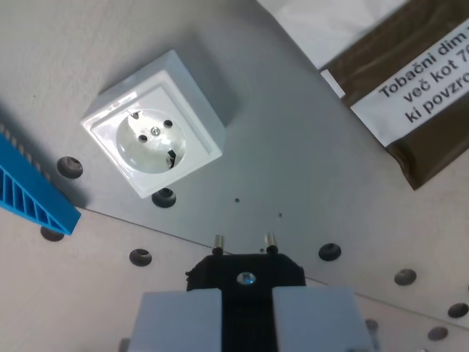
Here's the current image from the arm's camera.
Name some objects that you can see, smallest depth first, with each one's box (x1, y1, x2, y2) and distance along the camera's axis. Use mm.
1. white power socket: [81, 51, 226, 198], 273 mm
2. brown tobacco pouch: [324, 0, 469, 189], 276 mm
3. blue plastic comb: [0, 125, 81, 235], 292 mm

